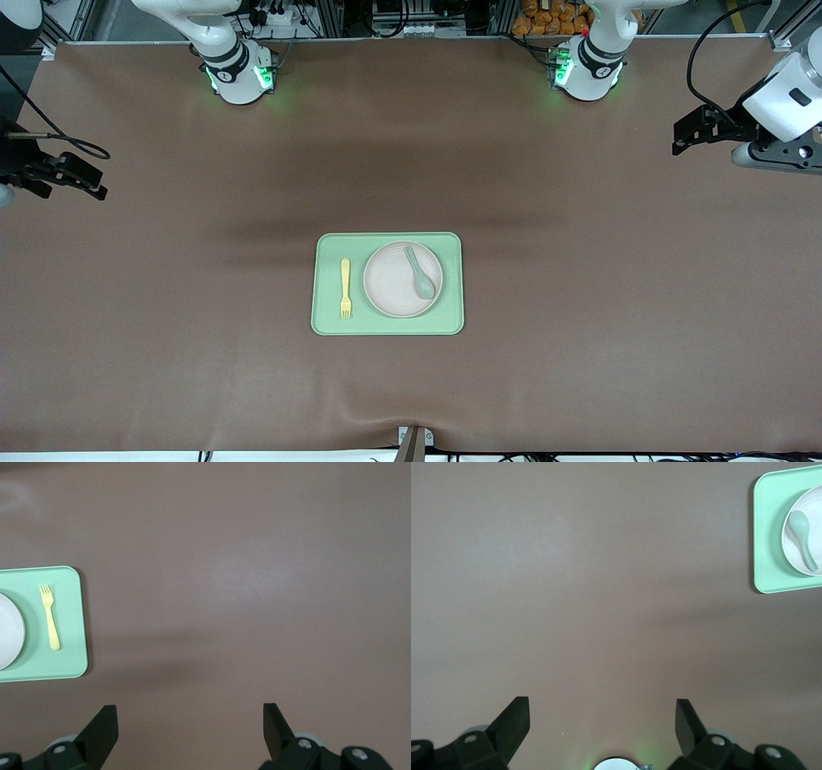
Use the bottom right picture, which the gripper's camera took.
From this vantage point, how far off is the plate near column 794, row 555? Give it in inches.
Estimated at 22.5 inches.
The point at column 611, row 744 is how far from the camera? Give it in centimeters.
The point at column 611, row 744 sits about 69.3 centimeters away.
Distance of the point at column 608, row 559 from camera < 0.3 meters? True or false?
false
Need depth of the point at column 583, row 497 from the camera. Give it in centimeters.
Looks like 54.9 centimeters.
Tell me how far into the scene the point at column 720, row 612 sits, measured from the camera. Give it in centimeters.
61.1 centimeters.
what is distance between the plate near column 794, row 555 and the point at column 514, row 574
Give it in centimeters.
I get 65.4 centimeters.
